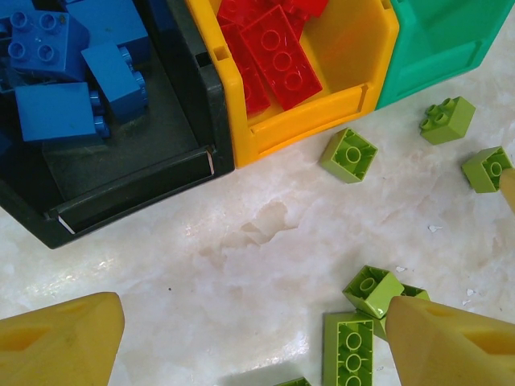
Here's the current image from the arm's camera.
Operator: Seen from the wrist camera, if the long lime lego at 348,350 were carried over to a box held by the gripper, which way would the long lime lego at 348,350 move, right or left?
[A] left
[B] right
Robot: [A] left
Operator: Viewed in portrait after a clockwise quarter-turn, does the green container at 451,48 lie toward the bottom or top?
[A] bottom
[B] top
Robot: [A] bottom
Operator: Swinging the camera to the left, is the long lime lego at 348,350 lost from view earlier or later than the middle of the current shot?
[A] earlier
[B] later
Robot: [A] earlier
